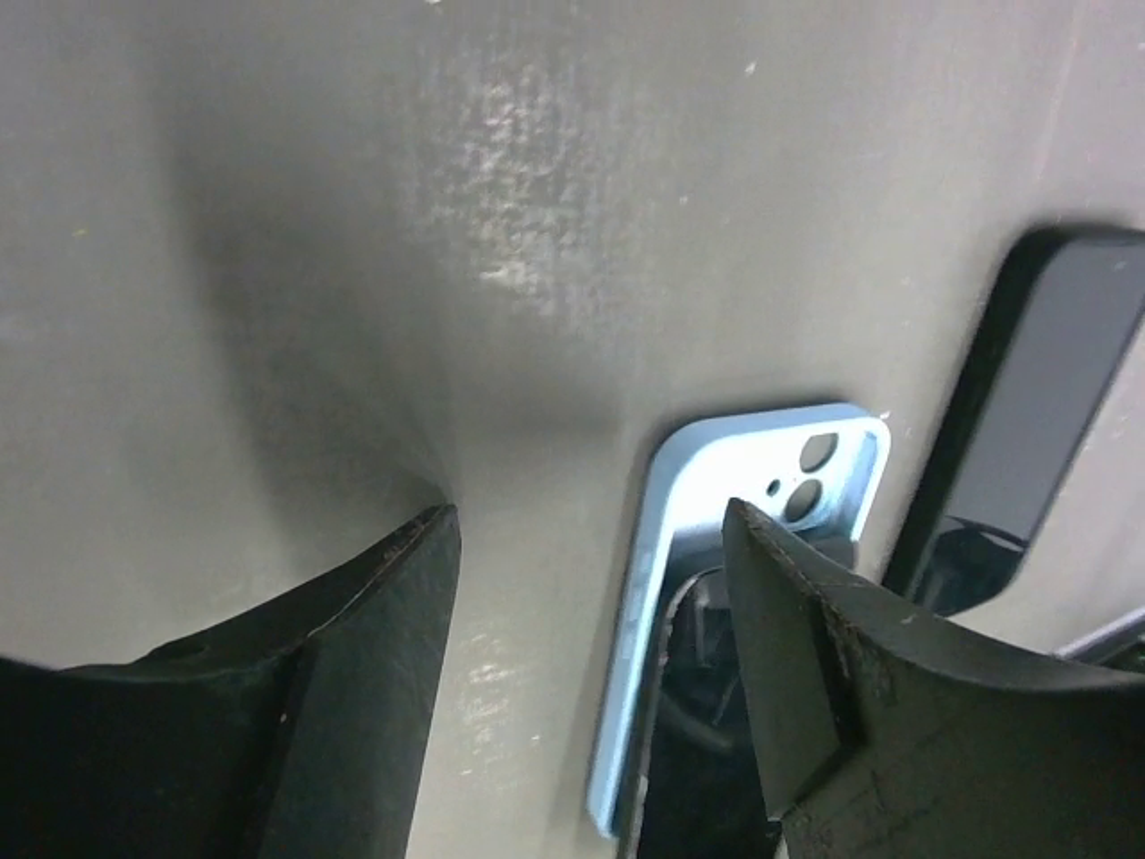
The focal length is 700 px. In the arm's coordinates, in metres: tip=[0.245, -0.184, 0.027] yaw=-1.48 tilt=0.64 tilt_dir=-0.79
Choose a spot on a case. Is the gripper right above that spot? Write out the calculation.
Case: at (761, 475)
Spot straight below the gripper: (553, 487)
Offset right in the image ~ 0.060 m
Offset up in the image ~ -0.013 m
Image right, in the arm's axes = (cos(yaw), sin(yaw)) = (cos(-1.48), sin(-1.48)) = (0.091, -0.996)
Image up, in the arm's axes = (-sin(yaw), cos(yaw)) = (0.996, 0.091)
Move = offset right * image right + offset up * image up = 0.060 * (0.091, -0.996) + (-0.013) * (0.996, 0.091) = (-0.007, -0.061) m
Target = tip + move = (0.245, -0.184) + (-0.007, -0.061) = (0.238, -0.245) m
Length of the move = sqrt((-0.007)**2 + (-0.061)**2) = 0.061 m
Lined up (within 0.02 m)? 0.061 >= 0.02, so no
